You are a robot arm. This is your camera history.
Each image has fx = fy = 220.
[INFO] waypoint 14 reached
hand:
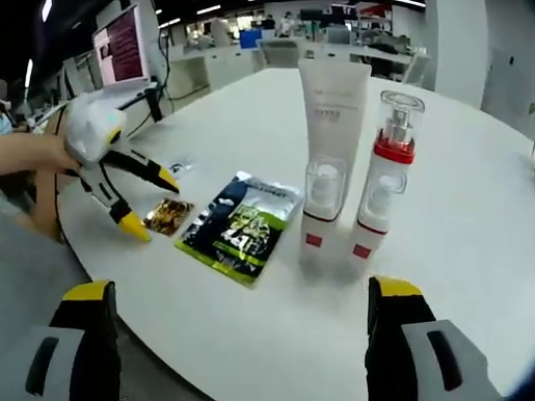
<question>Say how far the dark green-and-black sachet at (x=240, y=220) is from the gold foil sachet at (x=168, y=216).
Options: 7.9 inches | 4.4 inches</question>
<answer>4.4 inches</answer>
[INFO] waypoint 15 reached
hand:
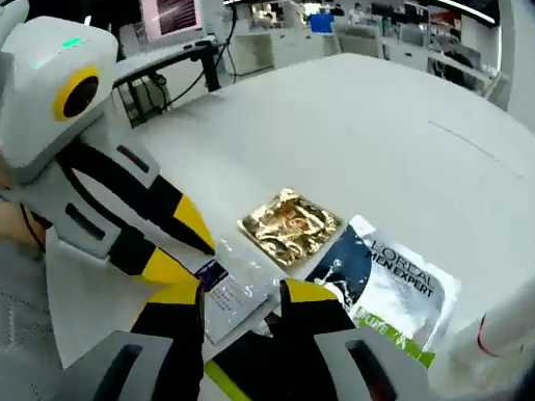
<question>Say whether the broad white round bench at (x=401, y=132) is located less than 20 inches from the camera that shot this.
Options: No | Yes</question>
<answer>Yes</answer>
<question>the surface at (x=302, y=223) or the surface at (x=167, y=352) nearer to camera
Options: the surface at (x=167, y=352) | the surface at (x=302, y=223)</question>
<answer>the surface at (x=167, y=352)</answer>
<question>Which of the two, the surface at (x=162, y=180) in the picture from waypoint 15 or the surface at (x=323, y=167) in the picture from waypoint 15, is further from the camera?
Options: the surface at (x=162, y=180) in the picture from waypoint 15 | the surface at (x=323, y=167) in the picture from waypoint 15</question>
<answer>the surface at (x=323, y=167) in the picture from waypoint 15</answer>
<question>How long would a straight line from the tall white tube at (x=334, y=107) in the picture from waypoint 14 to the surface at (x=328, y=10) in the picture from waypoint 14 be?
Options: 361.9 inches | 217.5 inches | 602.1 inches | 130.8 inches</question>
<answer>217.5 inches</answer>
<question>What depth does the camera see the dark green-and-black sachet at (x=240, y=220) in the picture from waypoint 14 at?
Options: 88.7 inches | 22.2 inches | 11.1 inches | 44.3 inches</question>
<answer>11.1 inches</answer>
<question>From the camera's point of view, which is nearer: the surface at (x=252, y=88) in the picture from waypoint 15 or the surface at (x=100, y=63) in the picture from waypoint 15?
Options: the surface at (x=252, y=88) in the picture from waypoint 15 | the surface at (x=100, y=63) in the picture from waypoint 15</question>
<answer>the surface at (x=100, y=63) in the picture from waypoint 15</answer>
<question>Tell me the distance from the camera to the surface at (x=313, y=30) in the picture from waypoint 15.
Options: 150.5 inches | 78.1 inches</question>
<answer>78.1 inches</answer>
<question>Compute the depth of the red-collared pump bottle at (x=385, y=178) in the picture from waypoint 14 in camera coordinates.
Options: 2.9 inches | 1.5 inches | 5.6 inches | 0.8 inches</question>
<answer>5.6 inches</answer>
